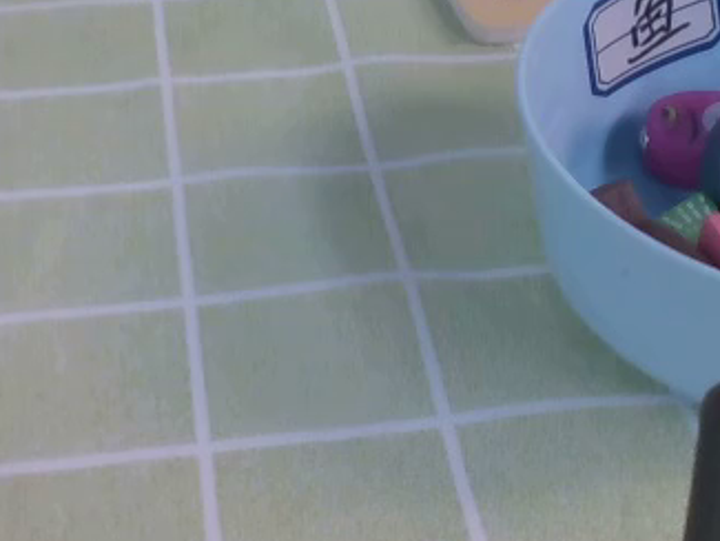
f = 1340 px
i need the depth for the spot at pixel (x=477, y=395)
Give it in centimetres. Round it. That's 27 centimetres.
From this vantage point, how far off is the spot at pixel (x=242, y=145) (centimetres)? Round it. That's 33 centimetres.
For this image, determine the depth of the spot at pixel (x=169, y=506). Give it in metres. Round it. It's roughly 0.25 metres from the lens.
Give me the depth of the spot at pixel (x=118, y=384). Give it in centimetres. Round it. Its depth is about 27 centimetres.
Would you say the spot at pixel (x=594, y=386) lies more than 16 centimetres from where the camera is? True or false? True
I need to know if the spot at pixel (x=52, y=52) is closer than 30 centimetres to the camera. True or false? False
